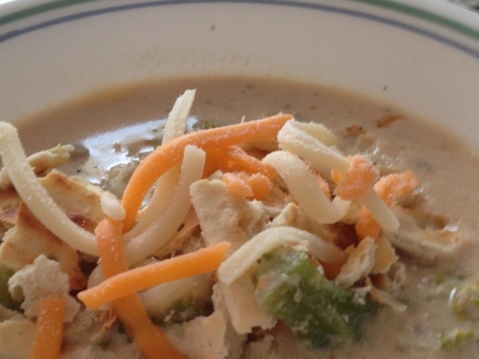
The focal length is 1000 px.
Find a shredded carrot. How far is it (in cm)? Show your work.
Position in the image: (176, 153)
Edges: (122, 198), (291, 115)
Apparent size = sqrt((291 - 122)^2 + (198 - 115)^2) = 188 px
True size: about 4.1 cm
Distance = focal length * true size / apparent size = 1000 * 4.1 / 188 = 21.8 cm
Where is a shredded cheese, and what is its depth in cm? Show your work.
Position in the image: (172, 174)
Edges: (129, 241), (190, 89)
Apparent size = sqrt((190 - 129)^2 + (241 - 89)^2) = 164 px
True size: about 3.6 cm
Distance = focal length * true size / apparent size = 1000 * 3.6 / 164 = 22.0 cm
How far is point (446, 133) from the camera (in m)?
0.274
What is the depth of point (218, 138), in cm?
22.1
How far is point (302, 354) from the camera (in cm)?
21.3
